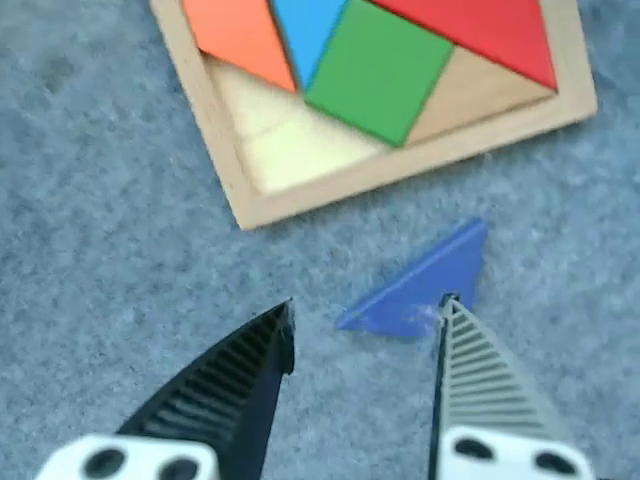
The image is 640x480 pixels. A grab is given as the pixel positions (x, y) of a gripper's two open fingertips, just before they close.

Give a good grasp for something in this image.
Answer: [[403, 186], [418, 379]]

